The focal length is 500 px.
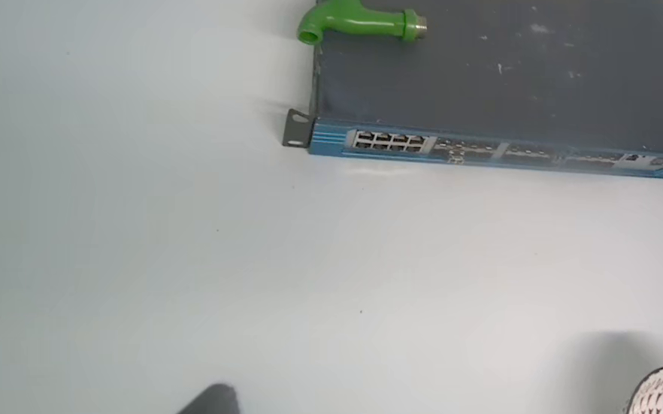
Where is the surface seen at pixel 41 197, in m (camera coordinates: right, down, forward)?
(-0.175, -0.011, 0.393)

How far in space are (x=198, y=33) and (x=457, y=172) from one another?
0.247 metres

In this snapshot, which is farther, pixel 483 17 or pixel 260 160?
pixel 483 17

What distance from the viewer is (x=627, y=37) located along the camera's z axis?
1.604 feet

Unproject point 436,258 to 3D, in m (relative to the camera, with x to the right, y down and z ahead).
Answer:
(0.084, 0.038, 0.405)

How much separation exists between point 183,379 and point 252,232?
3.63 inches

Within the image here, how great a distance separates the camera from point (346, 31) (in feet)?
1.369

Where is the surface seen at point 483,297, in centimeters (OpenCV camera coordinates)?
(12.0, 6.7, 39.7)

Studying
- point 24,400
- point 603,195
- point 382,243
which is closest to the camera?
point 24,400

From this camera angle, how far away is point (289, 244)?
39.8 cm

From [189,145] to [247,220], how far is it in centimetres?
7.1

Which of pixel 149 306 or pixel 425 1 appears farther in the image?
pixel 425 1

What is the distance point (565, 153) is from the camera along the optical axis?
42.7 centimetres

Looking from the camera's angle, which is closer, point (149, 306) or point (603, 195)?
point (149, 306)

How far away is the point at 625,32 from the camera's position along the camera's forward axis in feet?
1.617

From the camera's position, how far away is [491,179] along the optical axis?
442 mm

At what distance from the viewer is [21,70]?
0.426m

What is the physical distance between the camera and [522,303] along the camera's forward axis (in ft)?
1.312

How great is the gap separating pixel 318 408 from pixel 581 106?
32.4 cm

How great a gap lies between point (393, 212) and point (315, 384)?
4.99 inches

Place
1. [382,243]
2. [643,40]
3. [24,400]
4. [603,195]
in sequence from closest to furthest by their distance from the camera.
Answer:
[24,400], [382,243], [603,195], [643,40]

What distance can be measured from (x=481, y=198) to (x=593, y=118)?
0.135 m

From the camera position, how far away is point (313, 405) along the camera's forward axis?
0.359 metres
